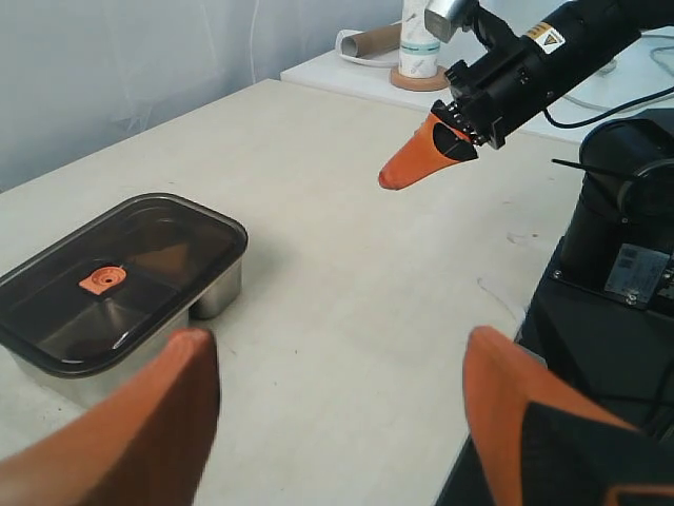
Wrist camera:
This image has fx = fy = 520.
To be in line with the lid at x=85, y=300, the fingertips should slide 22 centimetres to the left.
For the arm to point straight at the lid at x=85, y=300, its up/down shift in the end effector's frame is 15 centimetres down.
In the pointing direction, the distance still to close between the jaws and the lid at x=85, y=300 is 31 centimetres.
